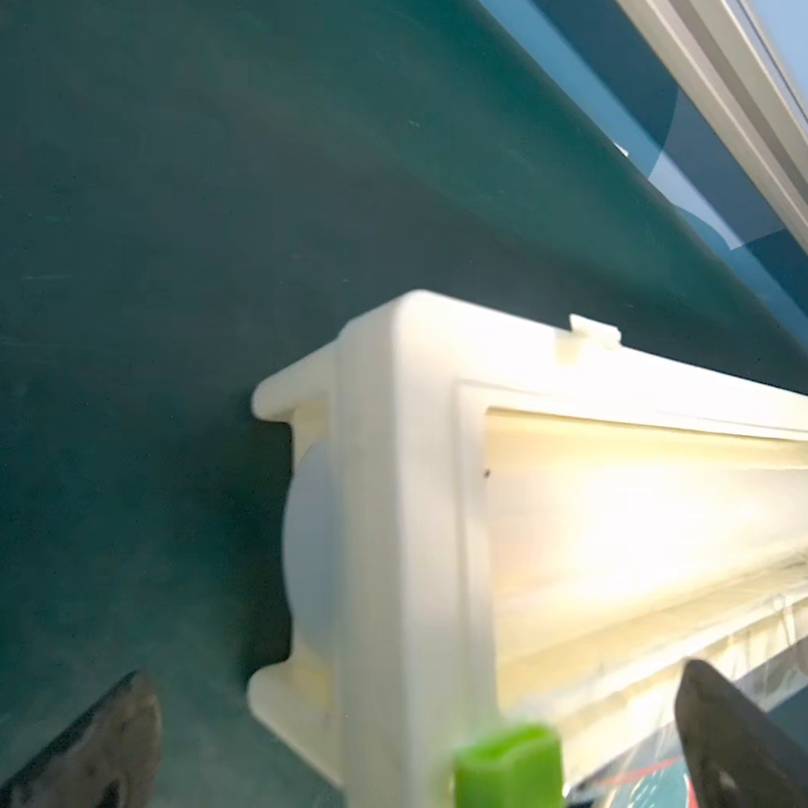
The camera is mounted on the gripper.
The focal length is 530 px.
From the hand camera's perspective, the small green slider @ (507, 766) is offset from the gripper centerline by 0.8 cm down.
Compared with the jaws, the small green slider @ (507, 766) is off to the right.
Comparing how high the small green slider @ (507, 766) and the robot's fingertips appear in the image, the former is lower.
